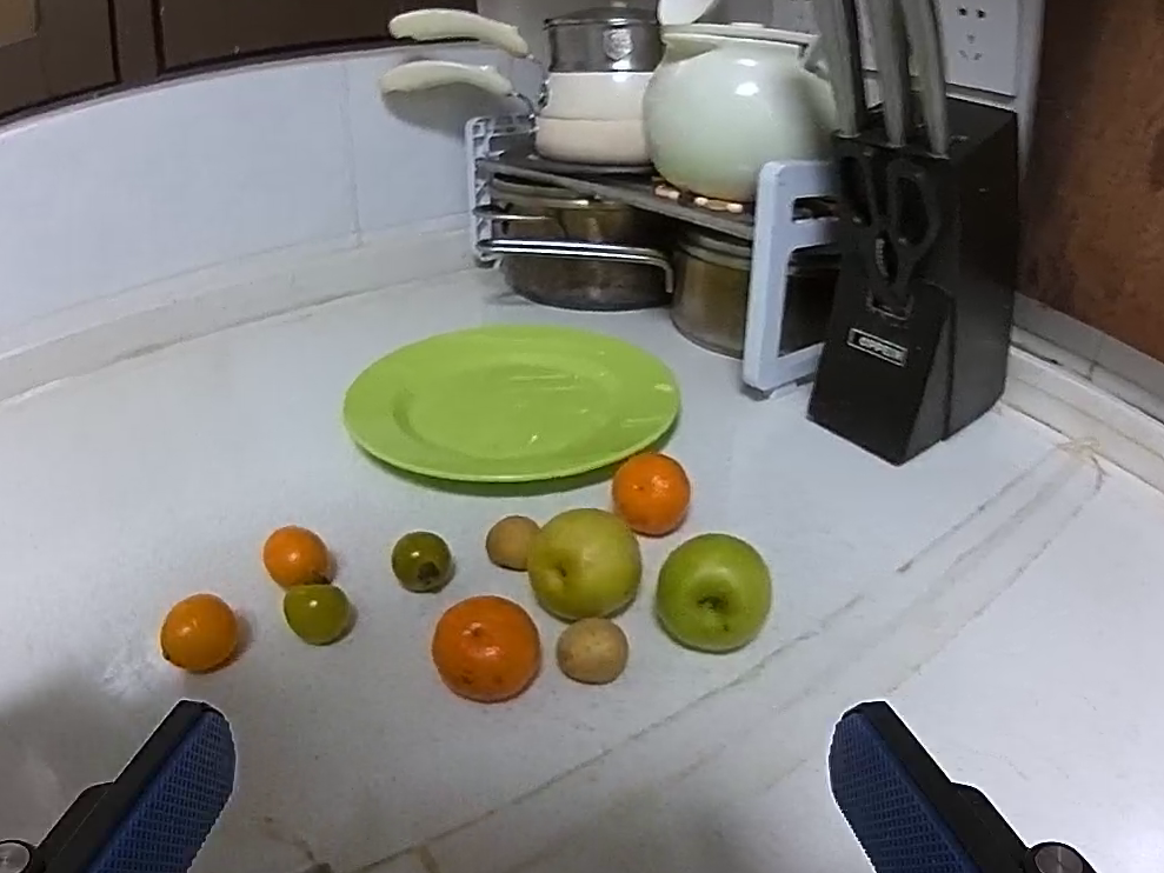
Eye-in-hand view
Prompt: How wide is the larger orange at [486, 648] from the gripper's point of view, in m? A rough figure will do. Digits only.
Response: 0.04

Prompt: What is the Euclidean distance between the knife block at [905, 378] and the green plate at [479, 405], in m? A rough figure will do. Digits only.
Response: 0.28

Prompt: What's the distance to the green plate at [479, 405] from the camera position, in m? A rough figure will do. Digits only.
Response: 0.49

